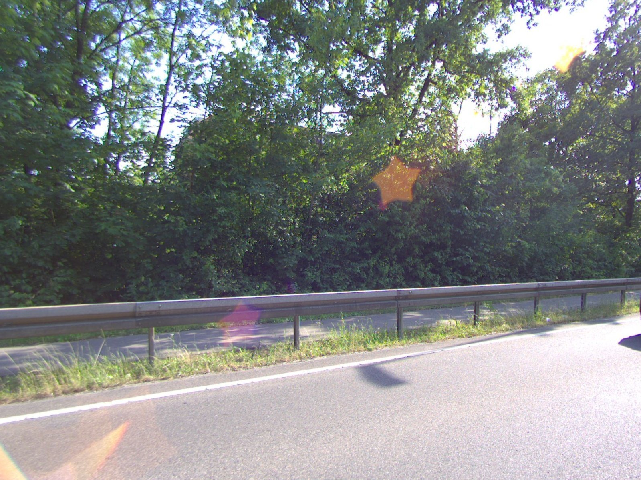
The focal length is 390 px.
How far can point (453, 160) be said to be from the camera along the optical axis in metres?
11.7

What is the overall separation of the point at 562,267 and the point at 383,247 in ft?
28.1

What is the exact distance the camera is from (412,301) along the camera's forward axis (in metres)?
6.81

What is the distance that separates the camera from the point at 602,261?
16706 mm

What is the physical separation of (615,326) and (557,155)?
50.9 feet

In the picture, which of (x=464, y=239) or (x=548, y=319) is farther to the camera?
(x=464, y=239)

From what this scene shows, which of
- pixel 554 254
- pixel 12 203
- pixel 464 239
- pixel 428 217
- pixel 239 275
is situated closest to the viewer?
pixel 12 203

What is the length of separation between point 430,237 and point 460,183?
234 centimetres

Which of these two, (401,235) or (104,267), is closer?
(104,267)

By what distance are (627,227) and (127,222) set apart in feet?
75.6

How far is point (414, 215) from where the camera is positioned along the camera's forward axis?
10.9 m

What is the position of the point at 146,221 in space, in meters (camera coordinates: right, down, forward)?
(-3.58, -0.37, 8.30)

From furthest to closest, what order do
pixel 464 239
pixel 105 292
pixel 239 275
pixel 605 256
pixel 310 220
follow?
pixel 605 256, pixel 464 239, pixel 310 220, pixel 239 275, pixel 105 292

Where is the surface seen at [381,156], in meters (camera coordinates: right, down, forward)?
(1.74, -2.30, 11.24)

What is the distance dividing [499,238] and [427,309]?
16.6 feet

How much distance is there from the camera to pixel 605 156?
63.6 ft

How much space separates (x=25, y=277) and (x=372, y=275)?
24.8 feet

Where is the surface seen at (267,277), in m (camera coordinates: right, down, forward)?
(-1.36, 0.91, 10.16)

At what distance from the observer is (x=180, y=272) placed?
28.0 ft

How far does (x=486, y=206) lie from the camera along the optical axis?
42.0 ft

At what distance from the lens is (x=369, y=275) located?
37.1 ft

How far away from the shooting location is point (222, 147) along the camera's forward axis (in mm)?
9003

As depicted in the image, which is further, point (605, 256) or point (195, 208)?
point (605, 256)
